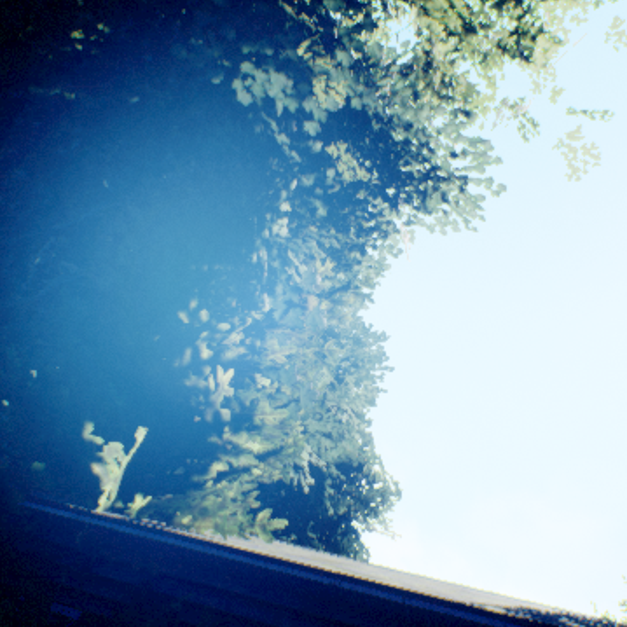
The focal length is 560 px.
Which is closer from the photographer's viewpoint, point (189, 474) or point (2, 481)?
point (2, 481)

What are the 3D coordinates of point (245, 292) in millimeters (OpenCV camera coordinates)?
(-1307, -386, 10863)

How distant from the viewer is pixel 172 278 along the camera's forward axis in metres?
10.5

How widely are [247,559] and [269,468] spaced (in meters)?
5.54

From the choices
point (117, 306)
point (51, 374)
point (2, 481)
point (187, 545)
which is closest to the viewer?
point (187, 545)

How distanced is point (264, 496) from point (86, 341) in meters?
13.8

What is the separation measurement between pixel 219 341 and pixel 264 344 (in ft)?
7.28

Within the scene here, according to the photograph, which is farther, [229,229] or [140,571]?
[229,229]

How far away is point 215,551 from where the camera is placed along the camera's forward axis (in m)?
6.51

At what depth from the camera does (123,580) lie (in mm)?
7775

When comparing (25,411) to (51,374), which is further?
(51,374)

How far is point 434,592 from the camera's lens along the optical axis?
19.8 feet

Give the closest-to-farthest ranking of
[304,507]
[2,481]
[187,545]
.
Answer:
1. [187,545]
2. [2,481]
3. [304,507]

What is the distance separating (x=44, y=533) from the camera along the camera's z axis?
779 cm

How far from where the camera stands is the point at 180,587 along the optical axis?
7.54 meters

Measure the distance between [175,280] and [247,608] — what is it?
20.1ft

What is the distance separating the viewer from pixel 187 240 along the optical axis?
10.8 m

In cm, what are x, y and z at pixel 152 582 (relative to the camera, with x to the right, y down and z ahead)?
(-222, 372, 767)

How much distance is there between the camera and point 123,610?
748cm

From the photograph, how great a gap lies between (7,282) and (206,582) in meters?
5.60

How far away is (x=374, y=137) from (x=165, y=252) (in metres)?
5.73

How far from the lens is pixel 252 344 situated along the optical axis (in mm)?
10730

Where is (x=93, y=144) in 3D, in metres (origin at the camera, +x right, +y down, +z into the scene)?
(-4.72, -3.62, 12.39)
